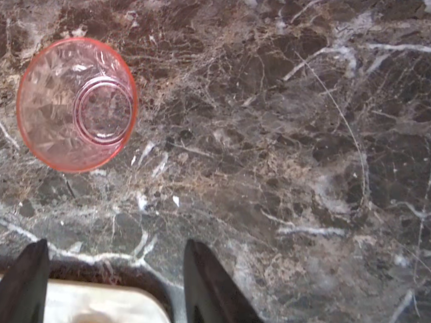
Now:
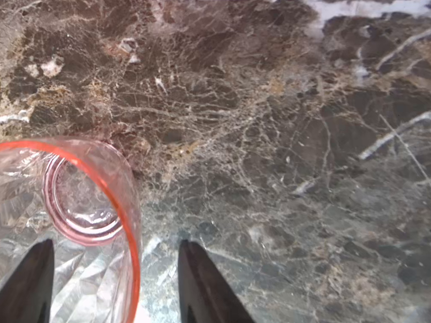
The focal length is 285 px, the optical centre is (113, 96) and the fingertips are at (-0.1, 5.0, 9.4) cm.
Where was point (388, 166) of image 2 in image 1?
[302, 84]
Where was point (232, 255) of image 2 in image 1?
[203, 151]
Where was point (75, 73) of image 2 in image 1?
[95, 35]
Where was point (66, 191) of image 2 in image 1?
[88, 115]
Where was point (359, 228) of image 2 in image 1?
[286, 126]
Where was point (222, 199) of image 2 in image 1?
[195, 113]
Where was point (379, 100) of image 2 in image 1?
[294, 42]
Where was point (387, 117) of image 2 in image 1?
[299, 52]
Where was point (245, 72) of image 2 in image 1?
[208, 29]
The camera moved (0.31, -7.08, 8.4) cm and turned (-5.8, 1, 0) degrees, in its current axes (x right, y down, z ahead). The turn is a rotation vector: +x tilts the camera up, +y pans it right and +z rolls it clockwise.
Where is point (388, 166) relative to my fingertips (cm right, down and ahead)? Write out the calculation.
Same point in image 1: (302, 84)
Lens distortion: small
With the camera's turn undone = (302, 84) rotated by (5.8, -1, 0) degrees = (297, 55)
Shift in y = 55 − 166 = -111 px
Pixels from centre = 55 − 96 = -41 px
Depth = (focal length × move down − pixels from centre × move ahead) ÷ shift = (285 × (-7.08) − (-41) × 8.4) ÷ (-111) = (-2017.8 − (-344.4)) ÷ (-111) = -1673.4 ÷ (-111) = 15.1 cm
Right of the camera ≈ 14.7 cm
Down from the camera ≈ 3.5 cm
Offset = (right, down, depth) − fingertips = (14.7, 3.5, 15.1) − (-0.1, 5.0, 9.4) = (14.8, -1.5, 5.7) cm
Is that point where the fingertips would close? no
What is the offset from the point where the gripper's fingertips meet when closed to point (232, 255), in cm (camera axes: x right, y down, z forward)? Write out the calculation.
Same point in image 1: (203, 151)
Lens distortion: small
With the camera's turn undone = (203, 151) rotated by (5.8, -1, 0) degrees = (196, 121)
Shift in y = 121 − 255 = -134 px
Pixels from centre = 121 − 96 = 25 px
Depth = (focal length × move down − pixels from centre × move ahead) ÷ shift = (285 × (-7.08) − 25 × 8.4) ÷ (-134) = (-2017.8 − 210) ÷ (-134) = -2227.8 ÷ (-134) = 16.6 cm
Right of the camera ≈ 7.0 cm
Down from the camera ≈ 8.7 cm
Offset = (right, down, depth) − fingertips = (7.0, 8.7, 16.6) − (-0.1, 5.0, 9.4) = (7.1, 3.7, 7.2) cm
Is that point where the fingertips would close? no
